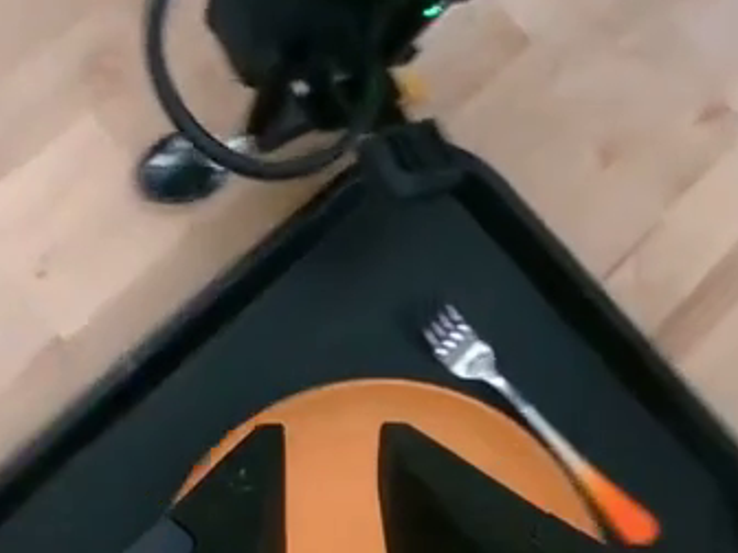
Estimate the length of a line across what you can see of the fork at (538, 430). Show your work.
Real span ≈ 18.4 cm
Edge pixels: (432, 319), (646, 543)
Apparent span = √((646 - 432)² + (543 - 319)²) = 310 px
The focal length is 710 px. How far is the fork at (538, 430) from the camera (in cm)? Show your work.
Depth = focal length × real span / apparent span = 710 × 18.4 / 310 = 42.1 cm
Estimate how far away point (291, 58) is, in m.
0.29
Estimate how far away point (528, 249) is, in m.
0.43
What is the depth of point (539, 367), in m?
0.43
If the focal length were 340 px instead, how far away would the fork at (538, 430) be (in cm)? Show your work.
Depth = focal length × real span / apparent span = 340 × 18.4 / 310 = 20.2 cm
